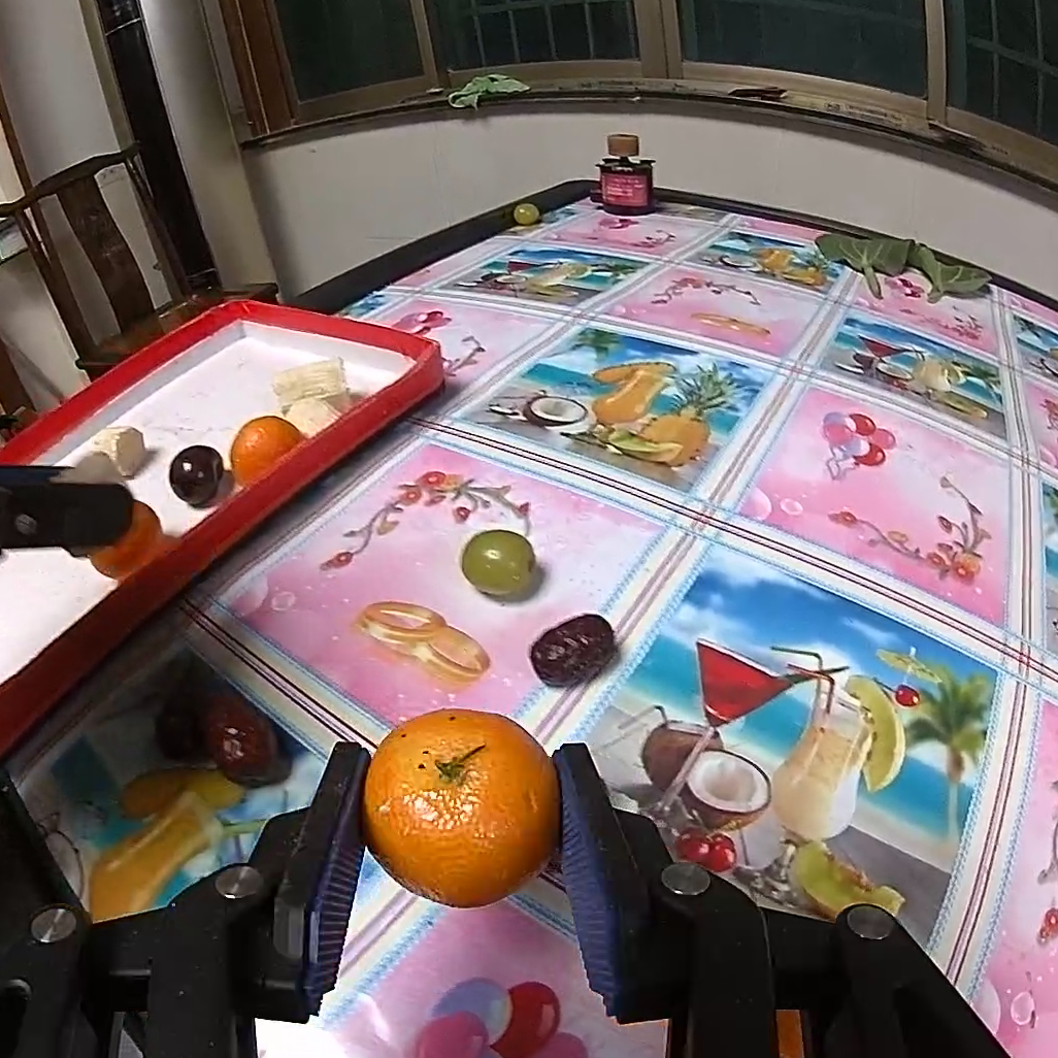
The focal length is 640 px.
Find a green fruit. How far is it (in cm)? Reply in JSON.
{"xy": [499, 561], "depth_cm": 21.7}
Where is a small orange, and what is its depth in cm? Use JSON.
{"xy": [459, 789], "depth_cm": 9.8}
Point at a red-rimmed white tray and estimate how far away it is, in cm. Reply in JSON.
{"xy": [1, 645], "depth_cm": 24.5}
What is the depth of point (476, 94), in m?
1.202
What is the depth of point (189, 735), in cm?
19.0
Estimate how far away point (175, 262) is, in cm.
156.6
